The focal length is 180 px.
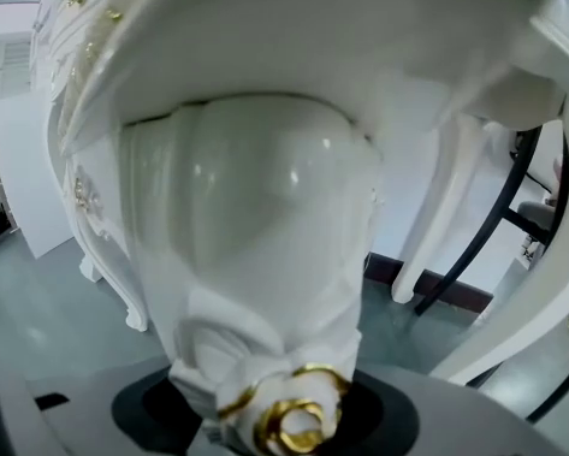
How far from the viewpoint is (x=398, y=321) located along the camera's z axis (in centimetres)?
49.3

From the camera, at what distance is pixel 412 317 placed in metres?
0.51

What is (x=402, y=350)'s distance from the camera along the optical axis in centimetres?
41.6

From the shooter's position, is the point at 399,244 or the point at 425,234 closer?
the point at 425,234

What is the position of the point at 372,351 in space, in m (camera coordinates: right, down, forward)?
(0.252, 0.326, 0.409)

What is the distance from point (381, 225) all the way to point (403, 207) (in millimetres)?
85

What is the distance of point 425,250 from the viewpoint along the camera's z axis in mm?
458

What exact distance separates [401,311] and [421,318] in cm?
8.1

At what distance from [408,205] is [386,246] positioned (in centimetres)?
14.8

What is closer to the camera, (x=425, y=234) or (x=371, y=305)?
(x=425, y=234)

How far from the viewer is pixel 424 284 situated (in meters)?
0.56

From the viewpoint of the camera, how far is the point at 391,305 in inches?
21.43

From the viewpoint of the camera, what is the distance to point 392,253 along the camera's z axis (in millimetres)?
570

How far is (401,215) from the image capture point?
520 millimetres

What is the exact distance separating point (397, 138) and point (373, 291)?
0.48 meters

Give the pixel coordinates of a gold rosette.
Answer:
[295,420]

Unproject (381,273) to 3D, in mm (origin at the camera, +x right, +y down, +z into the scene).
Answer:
(354, 154, 611)
